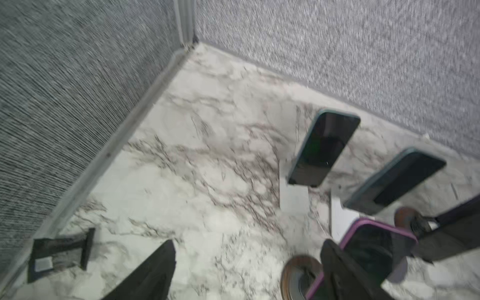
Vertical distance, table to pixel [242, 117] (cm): 0
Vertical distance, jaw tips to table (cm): 24
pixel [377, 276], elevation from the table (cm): 13
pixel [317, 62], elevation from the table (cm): 4
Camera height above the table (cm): 34
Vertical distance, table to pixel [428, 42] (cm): 18
